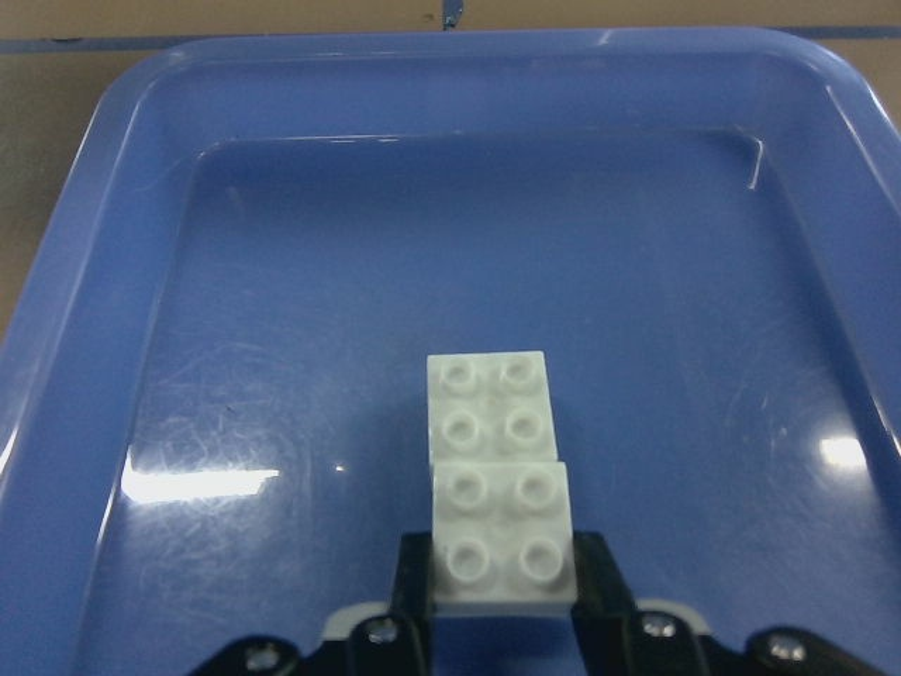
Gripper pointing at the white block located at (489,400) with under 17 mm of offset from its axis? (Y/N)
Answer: N
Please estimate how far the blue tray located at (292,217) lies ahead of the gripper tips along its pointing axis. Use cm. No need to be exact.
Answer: 8 cm
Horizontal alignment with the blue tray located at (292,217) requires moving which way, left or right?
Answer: Left
